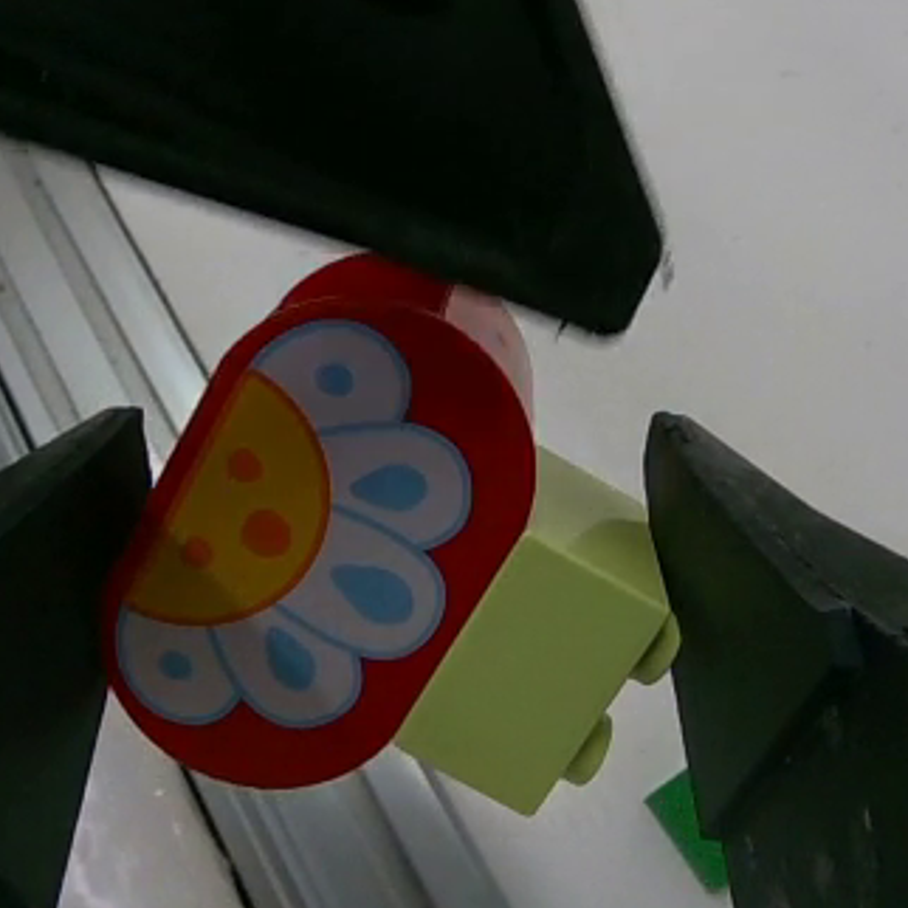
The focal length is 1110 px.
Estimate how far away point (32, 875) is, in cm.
11.1
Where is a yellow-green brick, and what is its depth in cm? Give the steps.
Location: (571, 618)
Opposite edges: (487, 792), (634, 503)
Size in pixels = sqrt((634 - 487)**2 + (792 - 503)**2) = 324 px
True size ~ 3.9 cm
Depth = focal length * true size / size in pixels = 1110 * 3.9 / 324 = 13.4 cm
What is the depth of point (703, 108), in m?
0.465
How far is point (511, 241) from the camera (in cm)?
10.6
